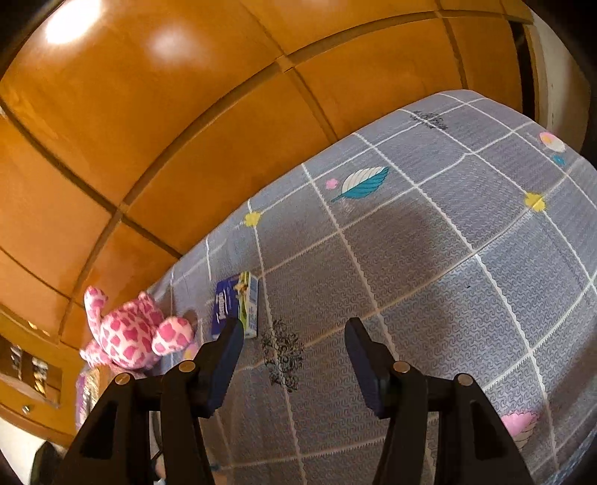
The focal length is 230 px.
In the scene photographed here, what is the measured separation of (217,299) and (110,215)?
304 mm

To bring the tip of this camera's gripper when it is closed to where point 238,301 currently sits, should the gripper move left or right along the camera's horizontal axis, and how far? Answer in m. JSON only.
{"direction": "left", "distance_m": 0.062}

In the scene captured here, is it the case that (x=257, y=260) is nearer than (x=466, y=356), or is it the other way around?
(x=466, y=356)

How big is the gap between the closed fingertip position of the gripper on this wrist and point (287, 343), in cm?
9.8

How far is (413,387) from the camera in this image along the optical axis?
0.062m

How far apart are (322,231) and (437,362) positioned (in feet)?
0.614

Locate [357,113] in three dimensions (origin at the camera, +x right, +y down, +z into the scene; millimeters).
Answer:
(113, -261, 336)

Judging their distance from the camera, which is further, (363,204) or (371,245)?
(363,204)

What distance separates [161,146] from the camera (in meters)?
0.292

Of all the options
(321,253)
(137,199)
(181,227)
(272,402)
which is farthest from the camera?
(181,227)

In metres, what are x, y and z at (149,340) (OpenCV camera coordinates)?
(-0.214, 0.118, 0.277)

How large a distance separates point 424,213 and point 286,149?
258mm

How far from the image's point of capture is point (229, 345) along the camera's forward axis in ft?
0.306

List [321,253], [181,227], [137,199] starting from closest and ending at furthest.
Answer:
[321,253], [137,199], [181,227]

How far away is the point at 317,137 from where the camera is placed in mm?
358

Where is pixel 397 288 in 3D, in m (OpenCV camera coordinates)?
(0.092, 0.024, 0.187)

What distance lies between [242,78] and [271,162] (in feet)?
0.520

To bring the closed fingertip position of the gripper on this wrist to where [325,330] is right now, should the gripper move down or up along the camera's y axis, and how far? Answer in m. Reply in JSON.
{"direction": "down", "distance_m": 0.028}

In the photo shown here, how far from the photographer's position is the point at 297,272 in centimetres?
25.5

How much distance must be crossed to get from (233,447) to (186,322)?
181 millimetres

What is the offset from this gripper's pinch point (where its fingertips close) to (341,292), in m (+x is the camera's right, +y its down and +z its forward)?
(0.045, -0.006, 0.086)

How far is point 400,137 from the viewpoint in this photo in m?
0.275

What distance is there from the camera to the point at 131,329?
254 millimetres

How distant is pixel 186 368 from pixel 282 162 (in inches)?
14.69

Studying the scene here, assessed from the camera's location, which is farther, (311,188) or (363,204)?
(311,188)

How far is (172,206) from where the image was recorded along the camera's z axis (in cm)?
37.5

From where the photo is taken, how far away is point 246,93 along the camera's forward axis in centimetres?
27.6
